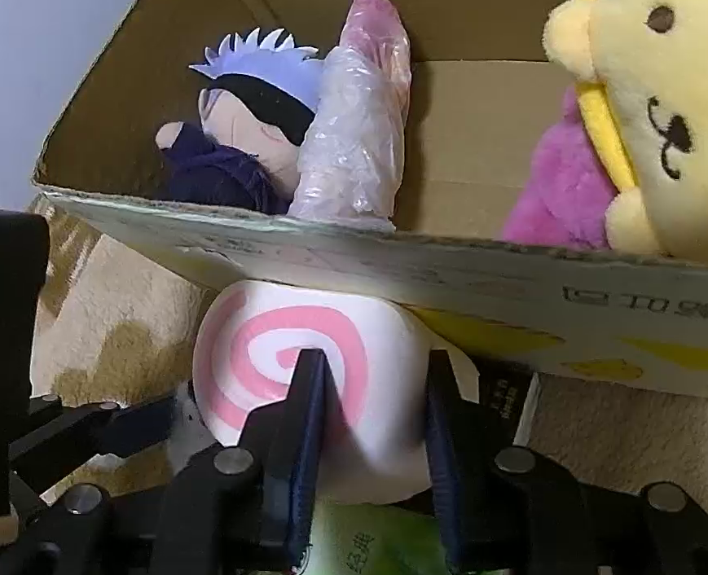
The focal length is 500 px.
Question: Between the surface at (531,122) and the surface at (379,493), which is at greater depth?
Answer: the surface at (531,122)

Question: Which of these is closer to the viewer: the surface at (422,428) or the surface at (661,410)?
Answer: the surface at (422,428)

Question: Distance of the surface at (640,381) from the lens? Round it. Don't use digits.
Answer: thirteen centimetres

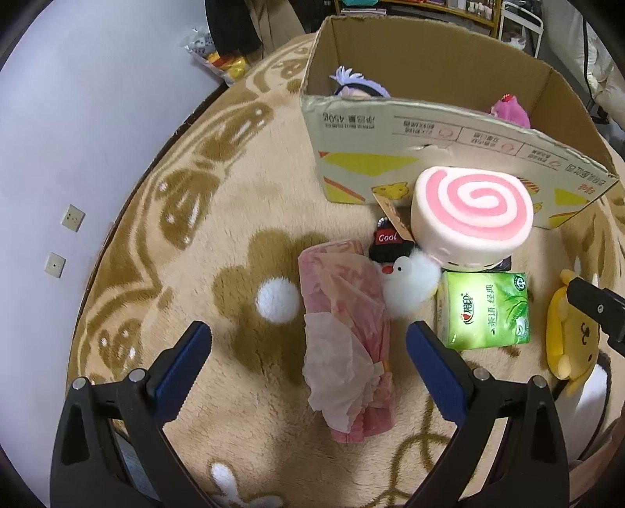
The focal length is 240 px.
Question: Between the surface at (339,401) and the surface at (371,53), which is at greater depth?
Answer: the surface at (371,53)

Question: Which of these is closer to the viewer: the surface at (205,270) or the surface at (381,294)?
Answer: the surface at (381,294)

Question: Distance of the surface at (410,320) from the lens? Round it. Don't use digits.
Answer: sixteen centimetres

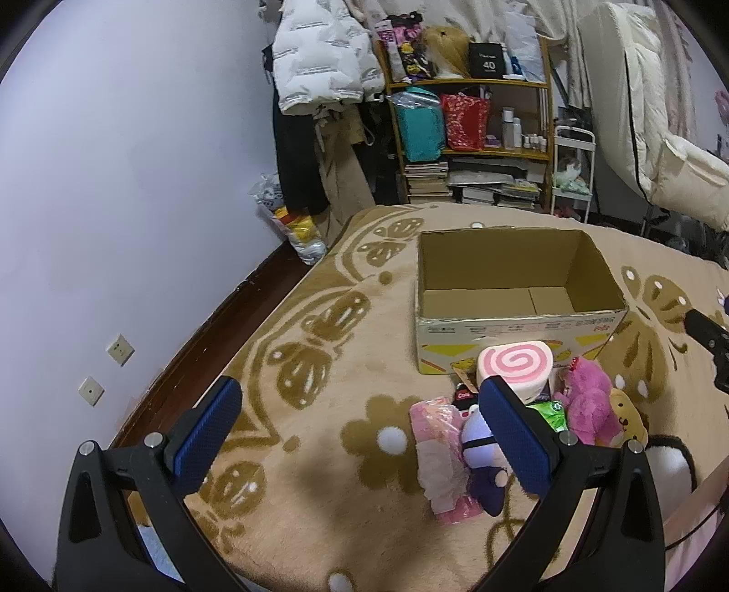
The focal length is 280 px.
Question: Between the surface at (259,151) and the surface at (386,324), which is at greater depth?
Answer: the surface at (259,151)

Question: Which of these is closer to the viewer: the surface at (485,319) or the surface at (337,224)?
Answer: the surface at (485,319)

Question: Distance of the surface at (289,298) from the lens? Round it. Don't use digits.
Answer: fifty-two centimetres

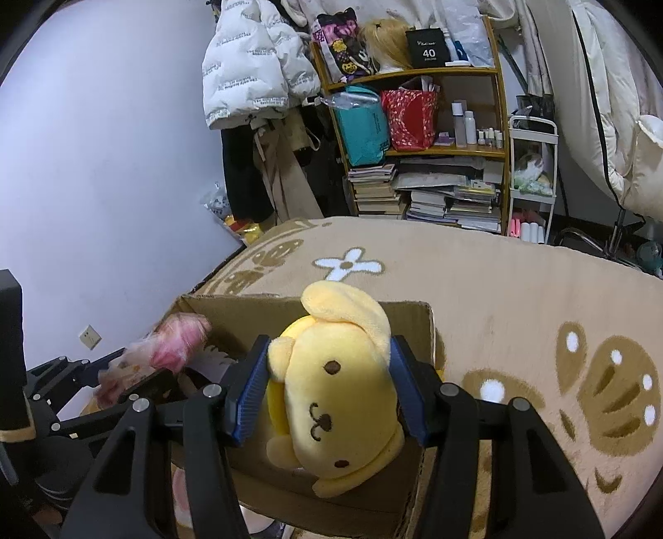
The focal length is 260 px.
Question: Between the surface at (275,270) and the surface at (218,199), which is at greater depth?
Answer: the surface at (218,199)

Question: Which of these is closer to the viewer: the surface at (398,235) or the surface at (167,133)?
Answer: the surface at (398,235)

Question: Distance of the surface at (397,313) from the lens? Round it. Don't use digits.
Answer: seventeen centimetres

